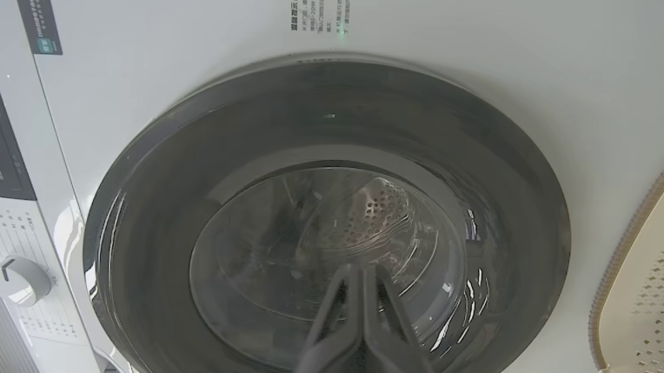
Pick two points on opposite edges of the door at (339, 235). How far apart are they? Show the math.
True size ≈ 43.7 cm
Opposite edges: (95, 268), (565, 205)
Size in pixels = √((565 - 95)² + (268 - 205)²) = 474 px
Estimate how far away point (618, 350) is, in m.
0.525
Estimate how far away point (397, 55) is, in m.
0.361
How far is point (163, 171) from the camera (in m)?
0.349
